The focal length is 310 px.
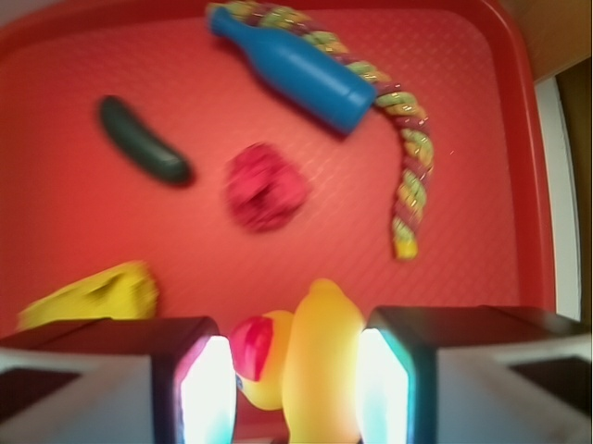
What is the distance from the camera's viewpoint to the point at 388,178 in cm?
20.3

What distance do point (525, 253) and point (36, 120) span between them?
13.88 inches

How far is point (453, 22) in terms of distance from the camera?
0.671 feet

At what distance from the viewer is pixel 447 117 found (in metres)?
0.204

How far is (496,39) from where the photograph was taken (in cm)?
20.0

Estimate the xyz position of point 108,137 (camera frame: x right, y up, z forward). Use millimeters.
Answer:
(-106, 55, 182)

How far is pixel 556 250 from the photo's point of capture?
0.213 m

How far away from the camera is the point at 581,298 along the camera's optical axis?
214 millimetres

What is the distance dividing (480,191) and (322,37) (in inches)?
5.82

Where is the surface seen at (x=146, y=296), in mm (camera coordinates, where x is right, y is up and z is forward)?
(-83, -43, 185)

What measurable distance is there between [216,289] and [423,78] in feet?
0.662

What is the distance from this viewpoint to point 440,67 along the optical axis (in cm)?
20.4

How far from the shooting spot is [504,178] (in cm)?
20.6

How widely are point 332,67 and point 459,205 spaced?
125 mm

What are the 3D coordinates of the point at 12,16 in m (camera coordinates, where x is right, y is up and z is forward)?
(-0.195, 0.153, 0.188)

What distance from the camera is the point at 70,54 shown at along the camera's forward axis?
0.646 ft

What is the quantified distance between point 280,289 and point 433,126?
152 mm

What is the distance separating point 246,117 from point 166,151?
0.189 ft
